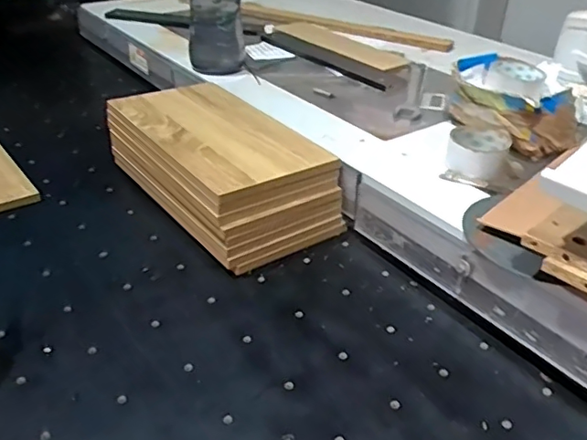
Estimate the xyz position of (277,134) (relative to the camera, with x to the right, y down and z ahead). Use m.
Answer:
(-0.025, -0.135, 0.901)

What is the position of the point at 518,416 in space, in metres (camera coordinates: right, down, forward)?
(0.231, 0.202, 0.583)

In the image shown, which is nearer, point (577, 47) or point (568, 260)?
point (568, 260)

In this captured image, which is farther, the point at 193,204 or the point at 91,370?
the point at 193,204

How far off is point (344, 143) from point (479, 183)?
23.2cm

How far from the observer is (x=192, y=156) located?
31.87 inches

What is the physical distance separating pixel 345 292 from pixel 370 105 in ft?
1.433

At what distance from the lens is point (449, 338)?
2.237ft

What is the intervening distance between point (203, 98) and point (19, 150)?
41.9cm

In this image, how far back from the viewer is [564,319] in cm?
59.0

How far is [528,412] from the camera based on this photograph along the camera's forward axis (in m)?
0.589

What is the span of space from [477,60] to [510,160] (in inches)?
9.13

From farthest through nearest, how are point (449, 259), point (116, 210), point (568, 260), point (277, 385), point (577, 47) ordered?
point (577, 47), point (116, 210), point (449, 259), point (277, 385), point (568, 260)

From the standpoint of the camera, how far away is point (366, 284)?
758mm

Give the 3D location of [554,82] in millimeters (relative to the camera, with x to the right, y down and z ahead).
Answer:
(401, -211, 875)

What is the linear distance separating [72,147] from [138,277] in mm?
469

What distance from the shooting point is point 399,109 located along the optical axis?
98.0 cm

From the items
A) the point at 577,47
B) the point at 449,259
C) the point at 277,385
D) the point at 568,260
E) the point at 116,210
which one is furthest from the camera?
the point at 577,47

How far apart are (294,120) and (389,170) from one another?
248 millimetres

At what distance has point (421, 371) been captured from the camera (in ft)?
2.085

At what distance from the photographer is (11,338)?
0.666m

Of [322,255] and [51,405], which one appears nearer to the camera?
[51,405]

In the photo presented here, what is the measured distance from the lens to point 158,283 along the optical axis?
0.762m
